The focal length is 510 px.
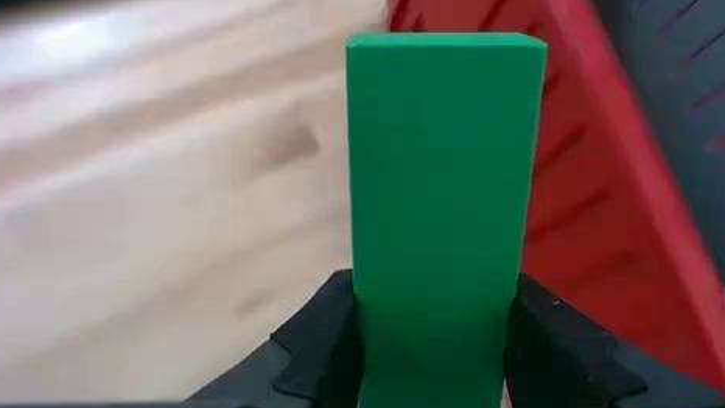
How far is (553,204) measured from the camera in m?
0.264

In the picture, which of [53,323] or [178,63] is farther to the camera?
[178,63]

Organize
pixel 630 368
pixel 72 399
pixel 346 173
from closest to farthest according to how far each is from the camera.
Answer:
pixel 630 368, pixel 72 399, pixel 346 173

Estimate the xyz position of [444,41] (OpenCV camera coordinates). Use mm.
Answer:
(12, -24, 76)

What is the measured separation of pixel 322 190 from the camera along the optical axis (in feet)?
1.232

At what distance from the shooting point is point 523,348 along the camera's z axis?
0.278 feet

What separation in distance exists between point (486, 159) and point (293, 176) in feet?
0.994

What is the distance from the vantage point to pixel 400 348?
95mm

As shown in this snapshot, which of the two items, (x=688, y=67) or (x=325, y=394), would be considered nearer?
(x=325, y=394)

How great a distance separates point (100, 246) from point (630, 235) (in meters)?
0.308

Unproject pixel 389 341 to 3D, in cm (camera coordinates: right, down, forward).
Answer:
(0.5, 2.6, 9.4)

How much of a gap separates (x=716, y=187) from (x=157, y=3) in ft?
1.468

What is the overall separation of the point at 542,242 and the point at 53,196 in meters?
0.309

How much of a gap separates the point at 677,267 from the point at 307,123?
0.275 meters

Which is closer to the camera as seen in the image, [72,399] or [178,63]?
[72,399]

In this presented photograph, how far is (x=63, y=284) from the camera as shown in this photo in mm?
317

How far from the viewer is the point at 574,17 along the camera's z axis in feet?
0.734

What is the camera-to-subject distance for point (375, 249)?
8.8 centimetres

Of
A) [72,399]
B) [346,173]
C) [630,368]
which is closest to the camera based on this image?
[630,368]

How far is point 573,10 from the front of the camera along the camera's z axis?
0.737 feet

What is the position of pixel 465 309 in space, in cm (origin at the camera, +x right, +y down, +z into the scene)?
(1.9, 1.9, 9.1)

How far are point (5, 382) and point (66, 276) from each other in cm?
6.6

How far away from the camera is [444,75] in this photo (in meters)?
0.076
